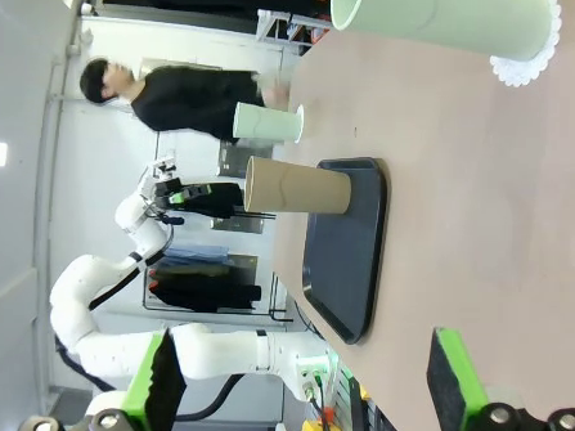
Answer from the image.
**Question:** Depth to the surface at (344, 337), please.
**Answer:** 0.65m

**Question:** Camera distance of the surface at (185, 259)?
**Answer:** 4.29m

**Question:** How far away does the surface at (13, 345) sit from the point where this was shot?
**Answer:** 3.37m

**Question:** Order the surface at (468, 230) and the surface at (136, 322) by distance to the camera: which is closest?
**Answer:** The surface at (468, 230)

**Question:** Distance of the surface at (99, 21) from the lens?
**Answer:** 4.27m

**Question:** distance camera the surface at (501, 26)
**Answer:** 0.30m

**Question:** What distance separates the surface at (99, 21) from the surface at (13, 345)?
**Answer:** 3.24m

